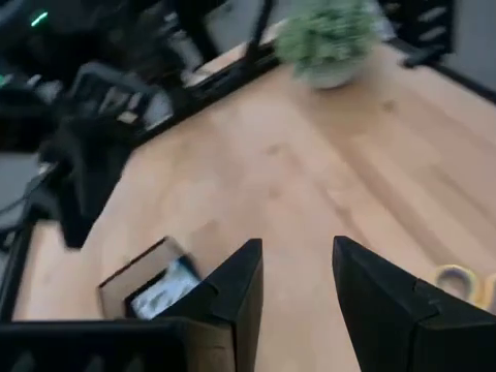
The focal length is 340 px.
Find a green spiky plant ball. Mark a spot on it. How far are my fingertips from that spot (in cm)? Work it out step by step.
Where the fingertips would meet: pixel (296, 247), depth ≈ 11.0 cm
Green spiky plant ball: pixel (328, 34), depth ≈ 44.8 cm
Ahead = object depth - fingertip depth = 44.8 - 11.0 = 33.8 cm
Right of the fingertips ≈ 7.4 cm
Down from the fingertips ≈ -22.7 cm
Distance = √(ahead² + right² + down²) = √(33.8² + 7.4² + (-22.7)²) = 41.4 cm
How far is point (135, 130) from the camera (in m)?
0.29
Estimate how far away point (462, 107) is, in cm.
41.8
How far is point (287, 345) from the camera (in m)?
0.32
